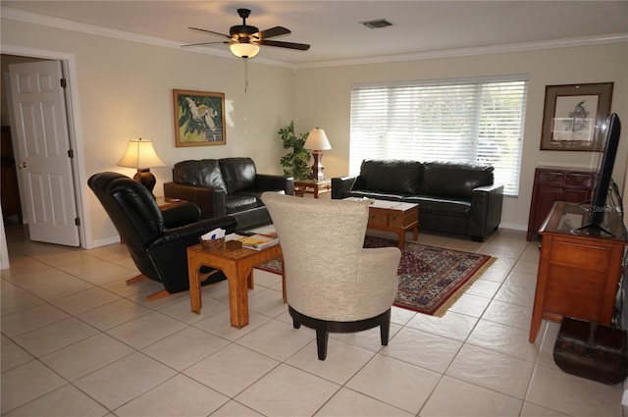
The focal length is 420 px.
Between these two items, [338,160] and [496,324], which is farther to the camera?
[338,160]

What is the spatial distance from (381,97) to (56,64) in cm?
440

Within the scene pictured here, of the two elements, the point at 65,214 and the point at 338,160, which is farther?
the point at 338,160

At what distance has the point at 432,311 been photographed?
322 cm

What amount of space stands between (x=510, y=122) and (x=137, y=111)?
15.9 feet

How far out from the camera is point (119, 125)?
494cm

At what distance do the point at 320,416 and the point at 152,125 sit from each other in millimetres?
4385

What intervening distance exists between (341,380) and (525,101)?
474 cm

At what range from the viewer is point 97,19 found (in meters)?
4.29

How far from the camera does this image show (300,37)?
5.05 meters

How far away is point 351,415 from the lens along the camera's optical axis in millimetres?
2070

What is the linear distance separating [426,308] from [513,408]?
1.19 m

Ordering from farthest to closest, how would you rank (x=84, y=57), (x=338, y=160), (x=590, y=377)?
1. (x=338, y=160)
2. (x=84, y=57)
3. (x=590, y=377)

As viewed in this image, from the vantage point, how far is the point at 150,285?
3744mm

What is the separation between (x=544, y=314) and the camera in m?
2.69

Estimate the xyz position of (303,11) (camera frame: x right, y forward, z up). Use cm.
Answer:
(-10, 389, 184)

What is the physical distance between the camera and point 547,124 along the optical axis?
537 cm

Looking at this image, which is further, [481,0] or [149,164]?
[149,164]

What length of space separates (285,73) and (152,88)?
2649 millimetres

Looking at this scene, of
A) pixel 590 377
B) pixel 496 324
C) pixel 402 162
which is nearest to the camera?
pixel 590 377

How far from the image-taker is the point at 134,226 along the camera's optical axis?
9.84 feet

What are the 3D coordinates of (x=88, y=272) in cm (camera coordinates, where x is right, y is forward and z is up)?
(-218, 405, -62)

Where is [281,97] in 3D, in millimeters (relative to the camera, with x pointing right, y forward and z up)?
(-569, 7238, 1918)
